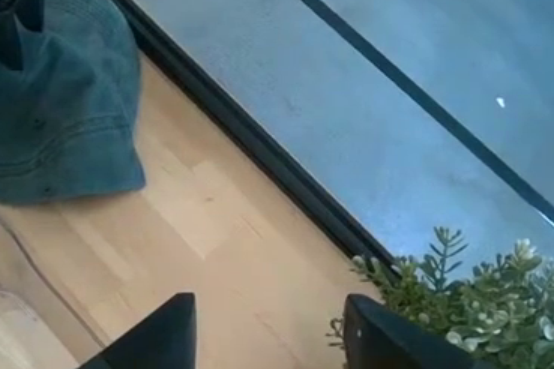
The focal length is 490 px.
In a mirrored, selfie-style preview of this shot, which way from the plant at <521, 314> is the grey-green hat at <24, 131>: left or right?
right
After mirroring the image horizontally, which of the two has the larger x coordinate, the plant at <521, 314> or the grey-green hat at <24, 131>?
the grey-green hat
